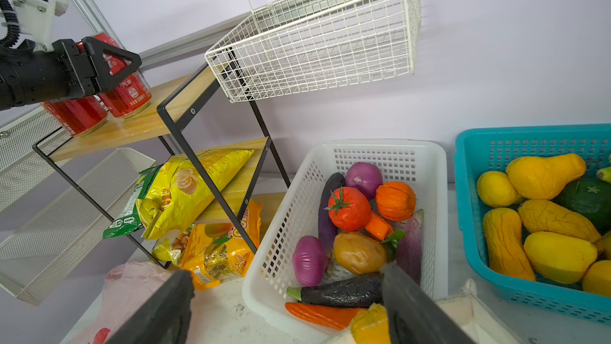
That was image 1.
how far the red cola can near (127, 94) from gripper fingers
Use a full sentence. The Euclidean distance from the gripper fingertips to the red cola can near (127, 94) is 15.4 inches.
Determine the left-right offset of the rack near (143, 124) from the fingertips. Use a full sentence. The arm's lateral step to align the jaws with the rack near (143, 124) is 7.6 inches to the left.
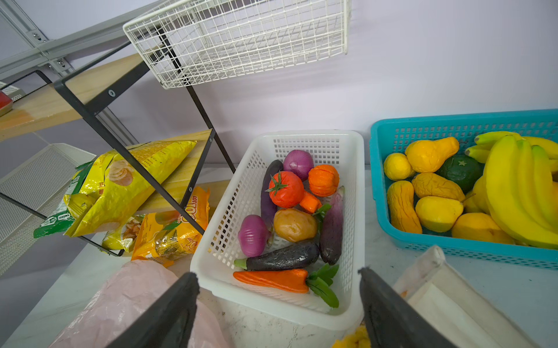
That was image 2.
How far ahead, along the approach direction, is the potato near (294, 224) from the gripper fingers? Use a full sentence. Looking down the gripper's axis, the fingertips are behind the potato near (294, 224) by 8.9 inches.
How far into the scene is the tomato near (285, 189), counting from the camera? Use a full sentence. In camera coordinates, the tomato near (285, 189) has a depth of 15.5 inches.
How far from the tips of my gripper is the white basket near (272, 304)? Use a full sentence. The white basket near (272, 304) is located 7.9 inches from the end effector's fingertips.
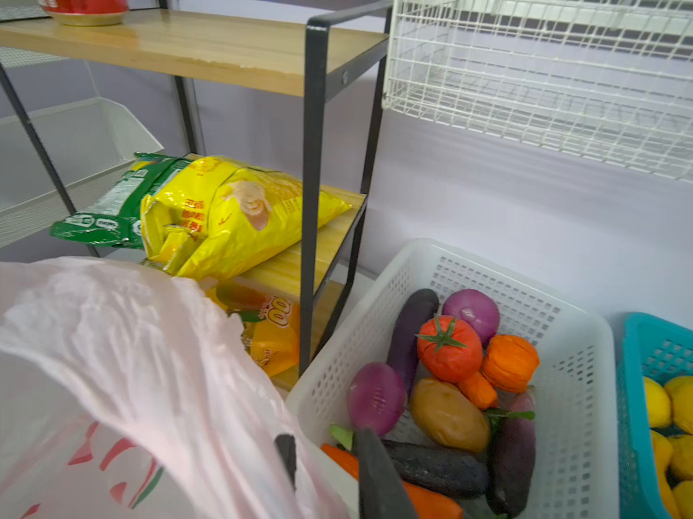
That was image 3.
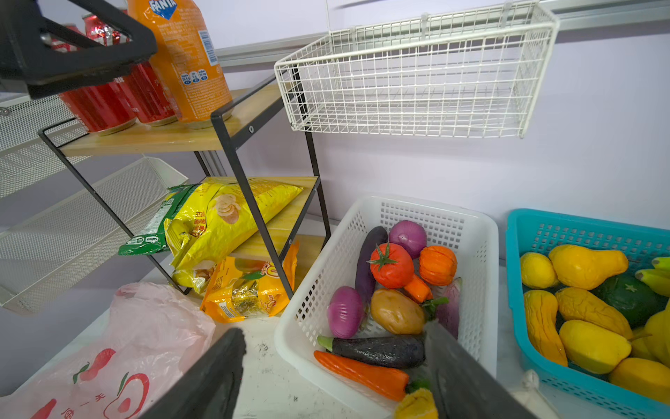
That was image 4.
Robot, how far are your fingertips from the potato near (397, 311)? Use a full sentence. The distance separating the potato near (397, 311) from the fingertips is 12.4 inches.
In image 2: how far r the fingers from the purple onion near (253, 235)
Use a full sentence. From the fingertips, the distance to the purple onion near (253, 235) comes to 11.2 inches.
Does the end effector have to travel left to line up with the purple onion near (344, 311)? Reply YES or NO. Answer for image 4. NO
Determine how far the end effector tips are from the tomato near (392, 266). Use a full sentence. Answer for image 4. The gap between the jaw tips and the tomato near (392, 266) is about 12.7 inches.
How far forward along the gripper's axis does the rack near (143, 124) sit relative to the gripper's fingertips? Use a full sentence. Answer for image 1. The fingertips would draw even with the rack near (143, 124) after a forward move of 10.0 inches.
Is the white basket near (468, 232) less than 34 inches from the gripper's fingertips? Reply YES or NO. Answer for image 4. YES
